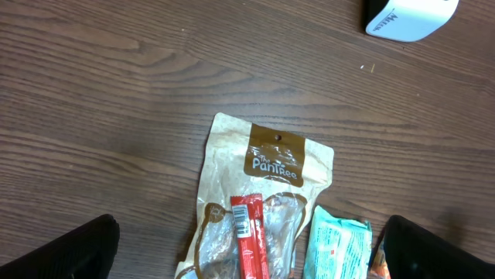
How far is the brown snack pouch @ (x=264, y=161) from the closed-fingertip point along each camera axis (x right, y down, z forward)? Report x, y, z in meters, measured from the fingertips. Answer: (0.017, -0.011, 0.177)
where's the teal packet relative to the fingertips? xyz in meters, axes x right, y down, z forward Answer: (0.105, 0.089, 0.193)
